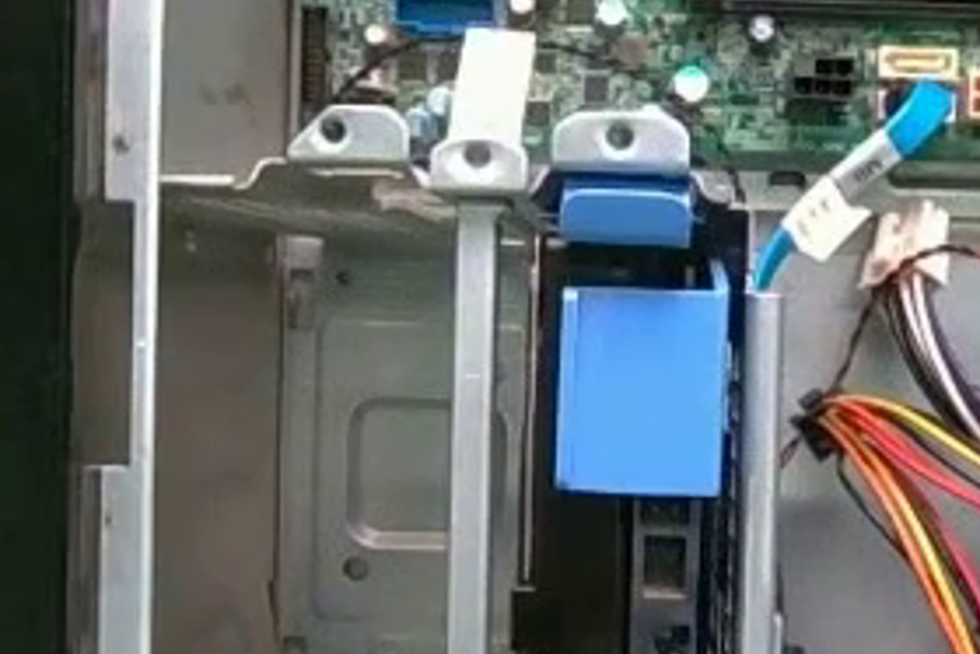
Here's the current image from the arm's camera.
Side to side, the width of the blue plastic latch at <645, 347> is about 2.1cm.
